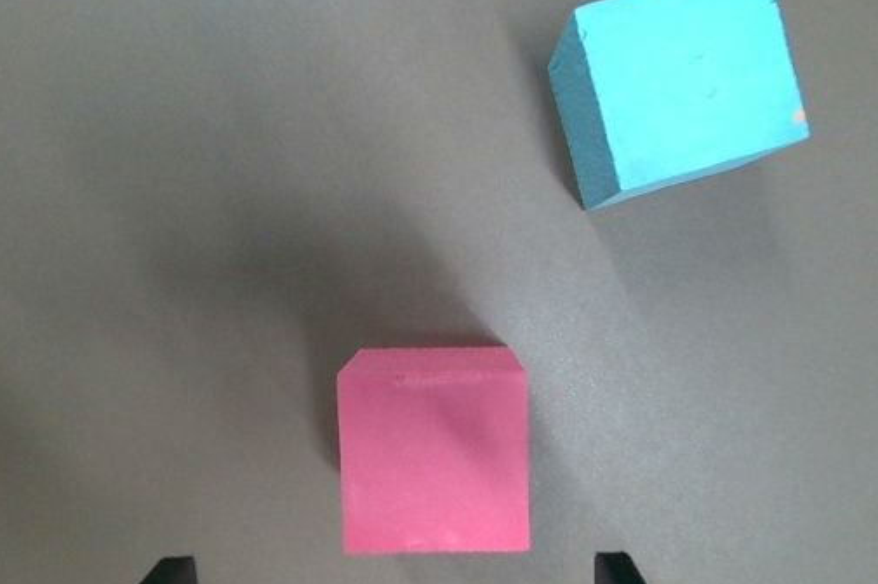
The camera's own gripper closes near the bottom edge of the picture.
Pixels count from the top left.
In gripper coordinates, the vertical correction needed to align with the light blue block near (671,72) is 5.1 in up.
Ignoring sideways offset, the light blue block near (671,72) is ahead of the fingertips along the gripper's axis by 2.2 in.
